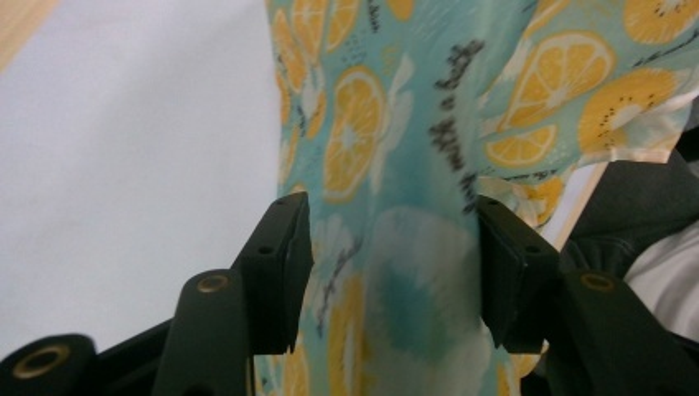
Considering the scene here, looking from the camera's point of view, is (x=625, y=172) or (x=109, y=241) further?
(x=625, y=172)

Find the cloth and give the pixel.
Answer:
[396,165]

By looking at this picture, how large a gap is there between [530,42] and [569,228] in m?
0.296

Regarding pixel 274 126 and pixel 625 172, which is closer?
pixel 274 126

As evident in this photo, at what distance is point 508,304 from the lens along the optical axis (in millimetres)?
73

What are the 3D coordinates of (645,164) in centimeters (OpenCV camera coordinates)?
(40.7, -4.7, 48.9)

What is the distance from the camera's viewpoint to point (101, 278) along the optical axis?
0.991ft

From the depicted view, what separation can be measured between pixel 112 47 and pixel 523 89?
1.101 feet

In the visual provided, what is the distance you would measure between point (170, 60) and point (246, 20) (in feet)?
0.250

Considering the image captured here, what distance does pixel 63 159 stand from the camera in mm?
301

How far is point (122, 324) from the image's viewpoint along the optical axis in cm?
30.3

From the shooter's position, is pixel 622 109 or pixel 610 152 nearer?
pixel 622 109

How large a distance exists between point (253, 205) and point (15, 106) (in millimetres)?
212

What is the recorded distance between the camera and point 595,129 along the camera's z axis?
166 mm

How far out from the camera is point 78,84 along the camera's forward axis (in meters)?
0.305

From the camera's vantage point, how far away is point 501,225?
0.081 metres

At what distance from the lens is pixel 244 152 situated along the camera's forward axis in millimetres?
320

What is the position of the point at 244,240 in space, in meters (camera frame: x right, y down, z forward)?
(-0.093, 0.037, 0.318)
